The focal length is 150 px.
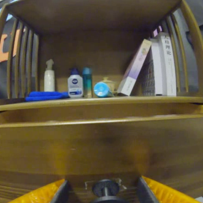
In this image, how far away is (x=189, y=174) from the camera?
0.133 metres

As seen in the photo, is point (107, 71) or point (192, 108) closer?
point (192, 108)

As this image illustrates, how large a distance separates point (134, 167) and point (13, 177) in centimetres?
13.5

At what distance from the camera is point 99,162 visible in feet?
0.411

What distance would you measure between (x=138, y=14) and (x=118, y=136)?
0.579 m

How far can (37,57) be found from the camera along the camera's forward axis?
0.598 m

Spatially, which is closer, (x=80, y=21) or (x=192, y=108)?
(x=192, y=108)

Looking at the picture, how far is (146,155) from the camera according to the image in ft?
0.416

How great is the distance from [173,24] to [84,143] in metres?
0.528

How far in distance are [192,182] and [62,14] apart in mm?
650

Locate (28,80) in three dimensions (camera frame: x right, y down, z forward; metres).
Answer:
(-0.286, -0.105, 0.534)

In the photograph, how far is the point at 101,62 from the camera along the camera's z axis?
2.115 feet

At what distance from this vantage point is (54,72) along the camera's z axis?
63.7cm

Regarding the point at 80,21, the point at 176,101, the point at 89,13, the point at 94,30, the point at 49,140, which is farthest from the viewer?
the point at 94,30

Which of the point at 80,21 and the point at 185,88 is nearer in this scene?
the point at 185,88

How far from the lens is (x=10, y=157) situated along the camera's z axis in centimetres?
12.1

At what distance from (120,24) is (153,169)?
661mm

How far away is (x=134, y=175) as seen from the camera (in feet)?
0.423

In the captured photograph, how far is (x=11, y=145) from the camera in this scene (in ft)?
0.391

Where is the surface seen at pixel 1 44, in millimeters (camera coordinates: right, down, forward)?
(-787, -565, 888)

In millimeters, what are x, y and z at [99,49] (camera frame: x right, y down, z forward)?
(-11, -274, 643)

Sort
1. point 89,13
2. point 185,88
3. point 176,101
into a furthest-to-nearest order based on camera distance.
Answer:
point 89,13 > point 185,88 > point 176,101

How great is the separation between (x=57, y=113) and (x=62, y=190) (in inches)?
9.31
